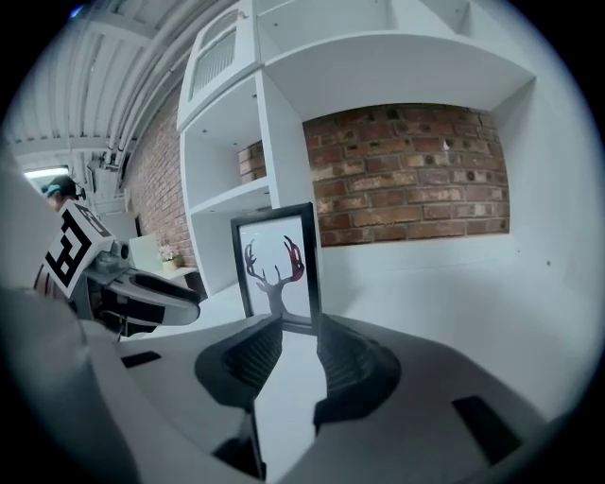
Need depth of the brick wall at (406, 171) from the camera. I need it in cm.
37cm.
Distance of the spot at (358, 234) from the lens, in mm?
473mm.
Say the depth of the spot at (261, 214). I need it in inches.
9in.
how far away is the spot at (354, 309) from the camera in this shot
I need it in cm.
25cm.
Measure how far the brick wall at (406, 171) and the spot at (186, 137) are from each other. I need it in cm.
67cm.
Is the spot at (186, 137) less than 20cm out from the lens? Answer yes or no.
No.
